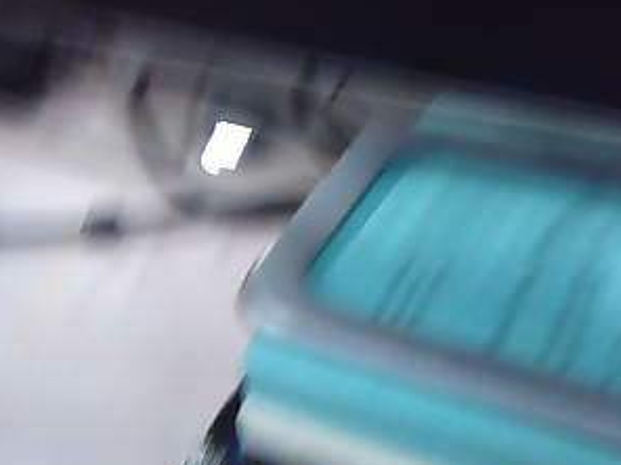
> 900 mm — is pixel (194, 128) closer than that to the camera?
Yes.
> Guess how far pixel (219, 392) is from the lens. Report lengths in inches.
18.6 in.
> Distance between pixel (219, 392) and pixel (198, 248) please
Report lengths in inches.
4.7 in.
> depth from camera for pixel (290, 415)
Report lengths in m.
0.358 m.
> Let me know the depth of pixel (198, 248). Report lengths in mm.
565 mm.
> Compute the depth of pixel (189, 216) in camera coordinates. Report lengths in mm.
589 mm.
